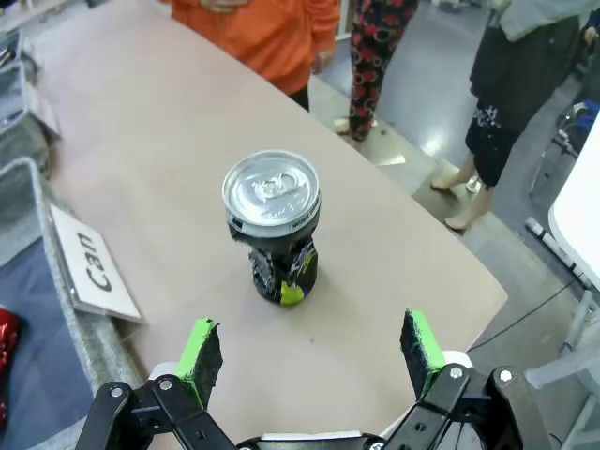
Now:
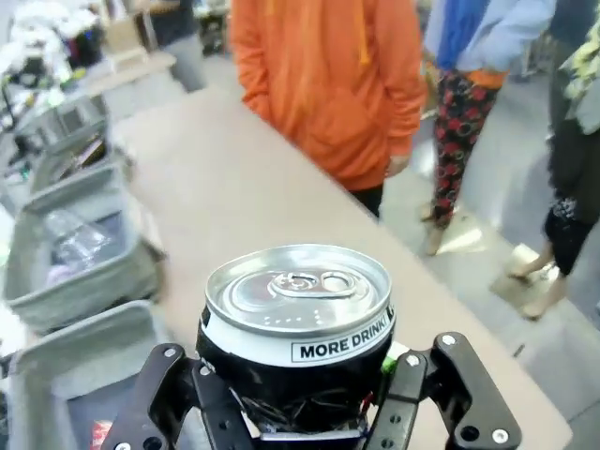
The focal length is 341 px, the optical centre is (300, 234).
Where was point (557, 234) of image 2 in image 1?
[480, 145]
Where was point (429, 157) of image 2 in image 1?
[347, 76]
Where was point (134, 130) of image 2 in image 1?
[43, 43]
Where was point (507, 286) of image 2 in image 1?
[431, 198]
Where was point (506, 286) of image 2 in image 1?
[430, 198]
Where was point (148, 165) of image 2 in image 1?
[53, 67]
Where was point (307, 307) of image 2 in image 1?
moved
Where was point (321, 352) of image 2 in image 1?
moved
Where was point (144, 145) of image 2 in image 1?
[51, 53]
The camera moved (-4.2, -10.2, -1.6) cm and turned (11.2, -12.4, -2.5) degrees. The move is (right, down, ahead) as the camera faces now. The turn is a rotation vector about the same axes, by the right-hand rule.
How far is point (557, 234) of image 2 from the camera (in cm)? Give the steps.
Same point in image 1: (480, 145)
Lens distortion: too large to triangulate
Estimated depth ≈ 108.6 cm
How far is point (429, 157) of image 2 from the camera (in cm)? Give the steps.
Same point in image 1: (347, 76)
Lens distortion: too large to triangulate
Estimated depth ≈ 213.7 cm
